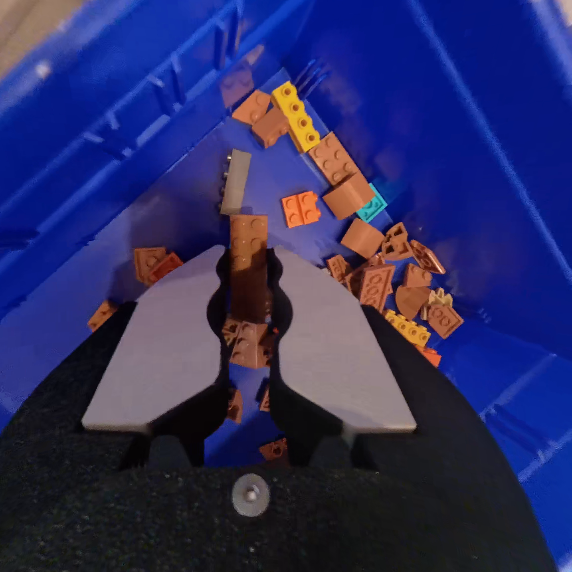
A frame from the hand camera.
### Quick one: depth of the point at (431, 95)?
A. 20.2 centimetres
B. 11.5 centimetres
B. 11.5 centimetres

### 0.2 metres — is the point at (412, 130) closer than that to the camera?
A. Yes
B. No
A. Yes

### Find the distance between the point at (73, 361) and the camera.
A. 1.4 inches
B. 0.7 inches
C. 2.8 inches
C. 2.8 inches

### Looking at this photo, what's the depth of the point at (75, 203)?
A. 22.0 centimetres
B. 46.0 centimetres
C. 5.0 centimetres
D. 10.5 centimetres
D. 10.5 centimetres

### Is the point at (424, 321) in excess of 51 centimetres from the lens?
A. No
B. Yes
A. No

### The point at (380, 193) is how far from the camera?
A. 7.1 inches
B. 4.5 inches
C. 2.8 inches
A. 7.1 inches

